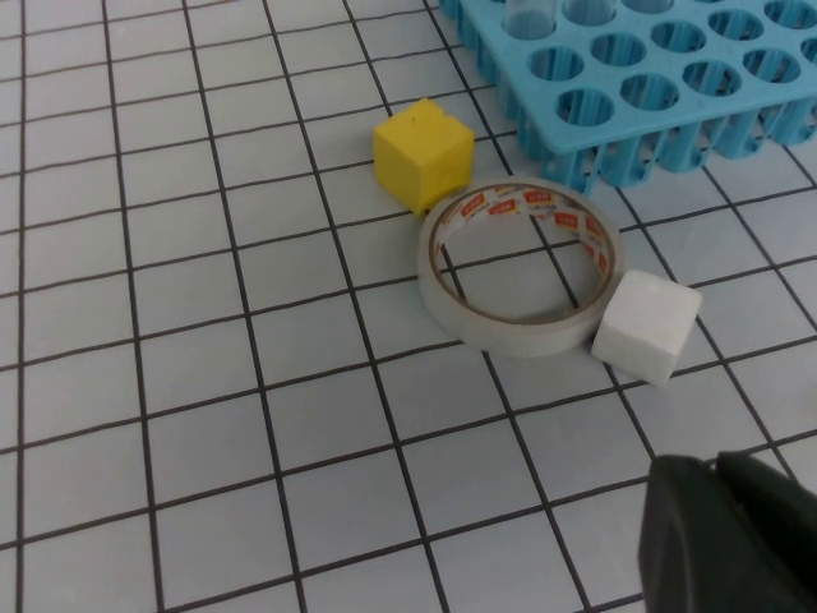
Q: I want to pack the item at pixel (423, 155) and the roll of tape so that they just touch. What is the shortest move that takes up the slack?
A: 0.009m.
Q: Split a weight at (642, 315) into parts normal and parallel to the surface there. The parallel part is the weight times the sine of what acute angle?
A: 4°.
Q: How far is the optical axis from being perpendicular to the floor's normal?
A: 52°.
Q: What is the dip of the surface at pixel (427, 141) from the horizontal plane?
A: 1°.
